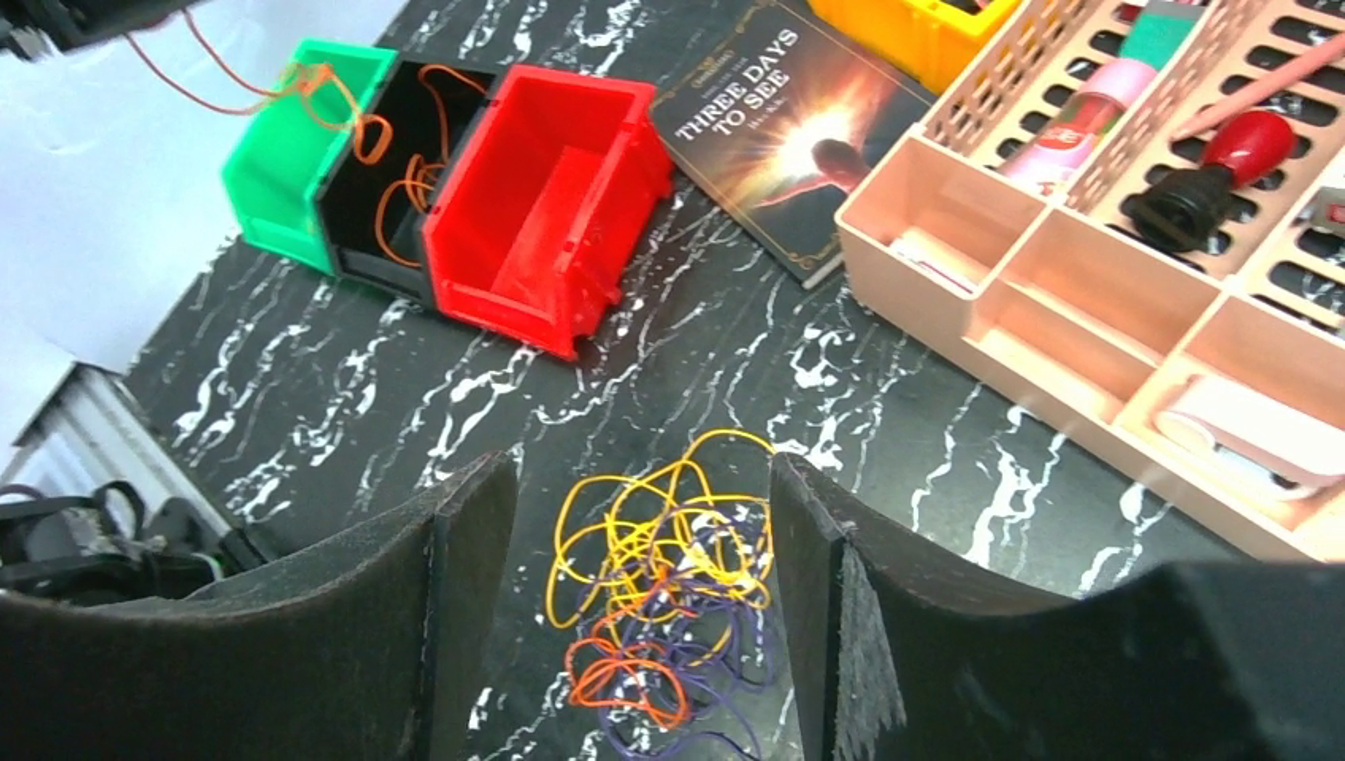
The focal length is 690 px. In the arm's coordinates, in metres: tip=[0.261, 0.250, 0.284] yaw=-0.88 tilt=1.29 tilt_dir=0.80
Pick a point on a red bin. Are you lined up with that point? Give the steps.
Red bin: pixel (557, 183)
Going straight down, the gripper lands at: (820, 594)
Offset right in the image ≈ -0.174 m
Offset up in the image ≈ 0.317 m
Image right, in the arm's axes = (cos(yaw), sin(yaw)) = (cos(-0.88), sin(-0.88)) = (0.637, -0.771)
Image up, in the arm's axes = (-sin(yaw), cos(yaw)) = (0.771, 0.637)
Move = offset right × image right + offset up × image up = -0.174 × (0.637, -0.771) + 0.317 × (0.771, 0.637) = (0.134, 0.336) m
Goal = tip + move = (0.261, 0.250) + (0.134, 0.336) = (0.395, 0.586) m
Distance to move = √(0.134² + 0.336²) = 0.362 m
Lined up (within 0.02 m)? 0.362 ≥ 0.02, so no
